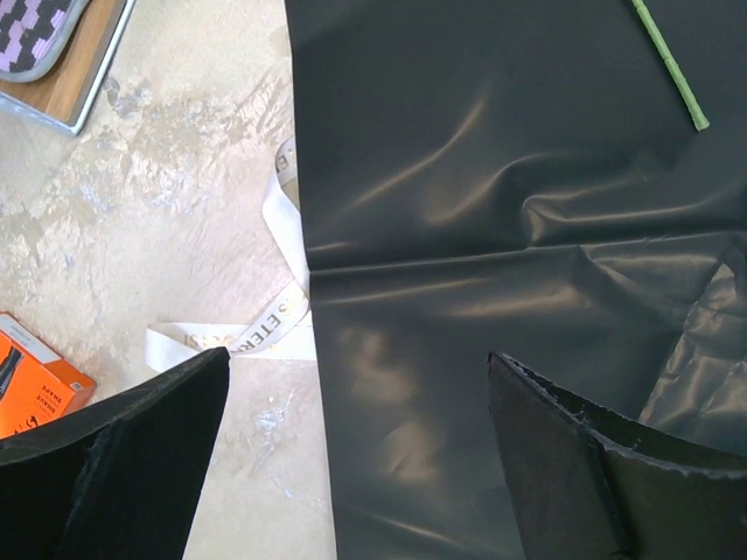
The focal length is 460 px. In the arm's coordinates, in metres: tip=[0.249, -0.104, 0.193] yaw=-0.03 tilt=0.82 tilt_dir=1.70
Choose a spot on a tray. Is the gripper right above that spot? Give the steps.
Tray: pixel (84, 61)
Where the gripper would land: (406, 308)
Error right in the picture ≈ -0.238 m
Error up in the picture ≈ 0.179 m
Picture right, in the arm's axes = (cos(yaw), sin(yaw)) = (cos(-0.03), sin(-0.03)) = (1.000, -0.030)
Picture up, in the arm's axes = (-sin(yaw), cos(yaw)) = (0.030, 1.000)
Move = error right × picture right + error up × picture up = -0.238 × (1.000, -0.030) + 0.179 × (0.030, 1.000) = (-0.233, 0.186) m
Target = tip + move = (0.249, -0.104) + (-0.233, 0.186) = (0.016, 0.082) m
Distance to move = √((-0.233)² + 0.186²) = 0.298 m
Lined up (within 0.02 m)? 0.298 ≥ 0.02, so no
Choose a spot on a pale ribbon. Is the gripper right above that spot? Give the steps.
Pale ribbon: pixel (287, 315)
Where the gripper would land: (406, 308)
Error right in the picture ≈ -0.087 m
Error up in the picture ≈ -0.008 m
Picture right, in the arm's axes = (cos(yaw), sin(yaw)) = (cos(-0.03), sin(-0.03)) = (1.000, -0.030)
Picture up, in the arm's axes = (-sin(yaw), cos(yaw)) = (0.030, 1.000)
Move = error right × picture right + error up × picture up = -0.087 × (1.000, -0.030) + (-0.008) × (0.030, 1.000) = (-0.087, -0.005) m
Target = tip + move = (0.249, -0.104) + (-0.087, -0.005) = (0.162, -0.109) m
Distance to move = √((-0.087)² + (-0.005)²) = 0.087 m
Lined up (within 0.02 m)? 0.087 ≥ 0.02, so no
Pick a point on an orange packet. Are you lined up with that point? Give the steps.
Orange packet: pixel (36, 380)
Where the gripper would land: (406, 308)
Error right in the picture ≈ -0.276 m
Error up in the picture ≈ -0.059 m
Picture right, in the arm's axes = (cos(yaw), sin(yaw)) = (cos(-0.03), sin(-0.03)) = (1.000, -0.030)
Picture up, in the arm's axes = (-sin(yaw), cos(yaw)) = (0.030, 1.000)
Move = error right × picture right + error up × picture up = -0.276 × (1.000, -0.030) + (-0.059) × (0.030, 1.000) = (-0.278, -0.051) m
Target = tip + move = (0.249, -0.104) + (-0.278, -0.051) = (-0.029, -0.155) m
Distance to move = √((-0.278)² + (-0.051)²) = 0.283 m
Lined up (within 0.02 m)? 0.283 ≥ 0.02, so no
